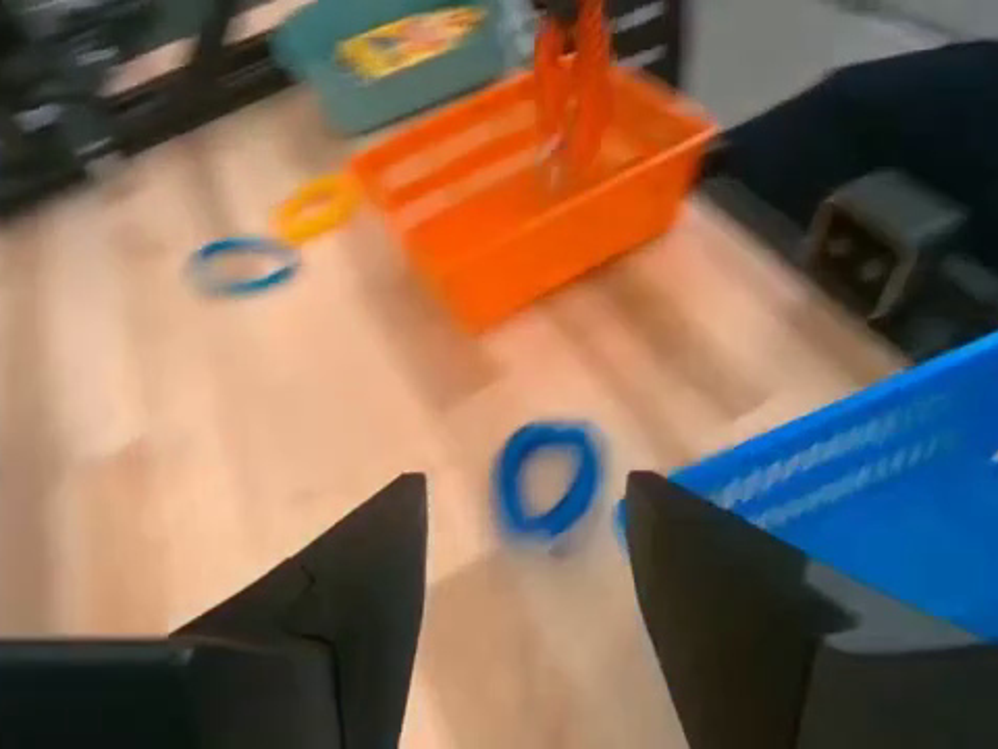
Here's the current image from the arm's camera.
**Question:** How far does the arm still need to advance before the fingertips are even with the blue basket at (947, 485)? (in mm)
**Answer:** Around 118 millimetres

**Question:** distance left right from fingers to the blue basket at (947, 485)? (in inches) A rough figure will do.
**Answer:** Right 6 inches

